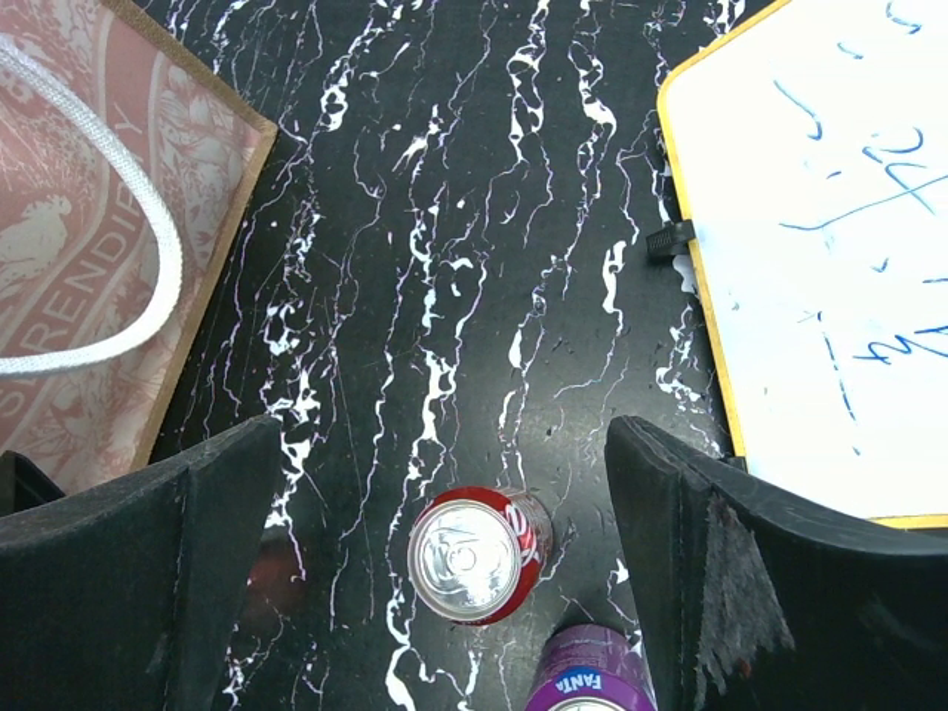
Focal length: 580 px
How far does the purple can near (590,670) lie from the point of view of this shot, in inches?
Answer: 10.4 in
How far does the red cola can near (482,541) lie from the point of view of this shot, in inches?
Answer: 10.6 in
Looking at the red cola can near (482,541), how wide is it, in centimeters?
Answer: 6.6 cm
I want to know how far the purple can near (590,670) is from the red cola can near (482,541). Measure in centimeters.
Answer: 7.6 cm
